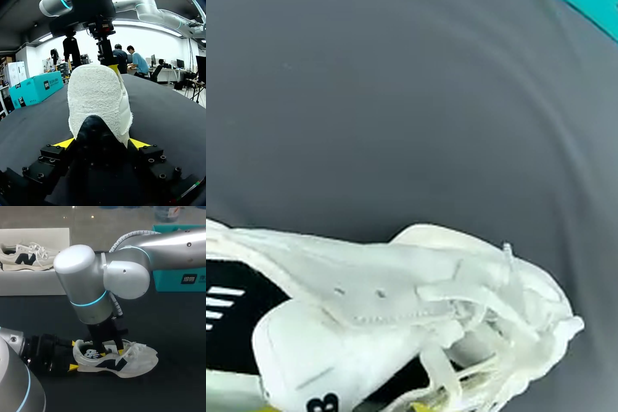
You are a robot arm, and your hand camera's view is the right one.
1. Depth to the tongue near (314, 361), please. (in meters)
It's roughly 0.093 meters from the lens.
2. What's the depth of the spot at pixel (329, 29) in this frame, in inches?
Its depth is about 7.8 inches.
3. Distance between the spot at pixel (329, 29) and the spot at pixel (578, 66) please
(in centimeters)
Just about 25.7 centimeters.
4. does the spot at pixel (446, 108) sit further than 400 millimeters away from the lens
no
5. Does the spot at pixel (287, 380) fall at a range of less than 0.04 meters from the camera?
no
